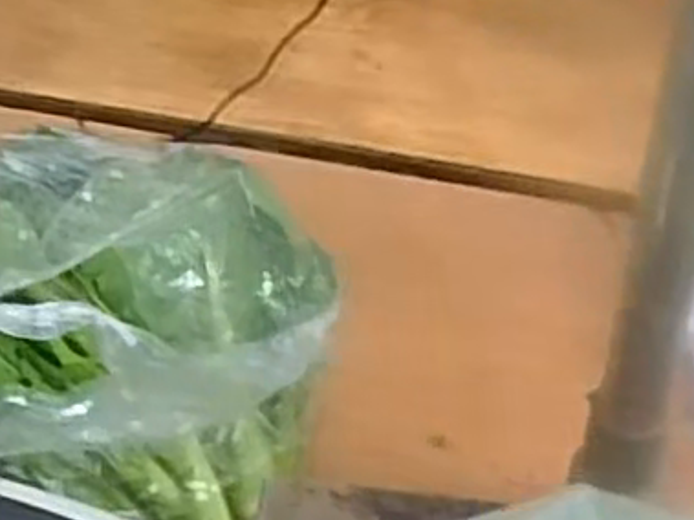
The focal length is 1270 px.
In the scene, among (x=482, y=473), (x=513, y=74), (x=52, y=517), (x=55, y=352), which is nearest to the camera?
(x=52, y=517)

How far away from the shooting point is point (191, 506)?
688 mm

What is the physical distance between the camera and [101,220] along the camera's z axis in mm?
743

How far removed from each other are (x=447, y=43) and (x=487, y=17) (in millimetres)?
59

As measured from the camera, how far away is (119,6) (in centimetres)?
110.1

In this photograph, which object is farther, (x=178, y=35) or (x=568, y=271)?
(x=178, y=35)

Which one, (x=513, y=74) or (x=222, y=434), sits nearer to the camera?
(x=222, y=434)

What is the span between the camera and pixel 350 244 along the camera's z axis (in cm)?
95.7

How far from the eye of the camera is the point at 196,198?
2.513 feet

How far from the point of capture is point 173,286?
724 millimetres

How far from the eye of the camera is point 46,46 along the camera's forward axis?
1.051m

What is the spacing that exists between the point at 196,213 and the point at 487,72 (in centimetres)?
38.5

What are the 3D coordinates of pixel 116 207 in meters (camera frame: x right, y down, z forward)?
(-0.137, -0.031, 0.749)

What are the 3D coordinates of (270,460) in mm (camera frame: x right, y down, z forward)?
(-44, 115, 724)

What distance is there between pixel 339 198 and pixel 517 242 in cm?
14.0

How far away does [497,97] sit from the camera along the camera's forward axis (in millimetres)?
1037

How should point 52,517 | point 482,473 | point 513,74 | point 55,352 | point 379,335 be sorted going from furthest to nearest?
point 513,74, point 379,335, point 482,473, point 55,352, point 52,517

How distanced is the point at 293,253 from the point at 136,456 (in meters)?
0.155

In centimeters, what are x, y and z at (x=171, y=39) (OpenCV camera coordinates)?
(-15.0, -18.8, 107.6)

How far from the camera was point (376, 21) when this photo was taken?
3.560 feet

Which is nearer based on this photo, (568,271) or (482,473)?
(482,473)

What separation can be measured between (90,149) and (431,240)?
291 millimetres

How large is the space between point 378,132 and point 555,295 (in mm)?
183
